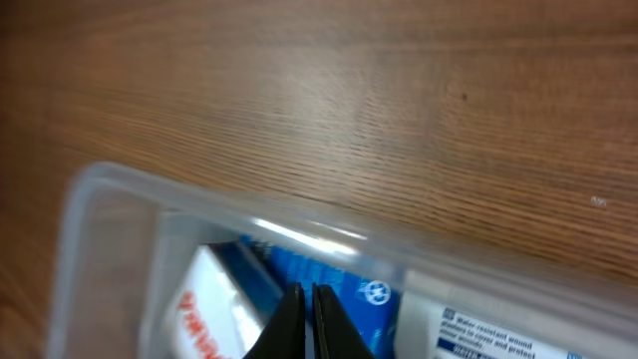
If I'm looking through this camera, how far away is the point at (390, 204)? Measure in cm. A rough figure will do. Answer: ~16 cm
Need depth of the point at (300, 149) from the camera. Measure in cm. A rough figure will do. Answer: ~19 cm
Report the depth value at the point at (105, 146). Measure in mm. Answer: ~289 mm
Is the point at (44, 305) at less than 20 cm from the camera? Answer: nope
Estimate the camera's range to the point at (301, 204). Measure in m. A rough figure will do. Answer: ~0.18 m
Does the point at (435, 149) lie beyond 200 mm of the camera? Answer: nope
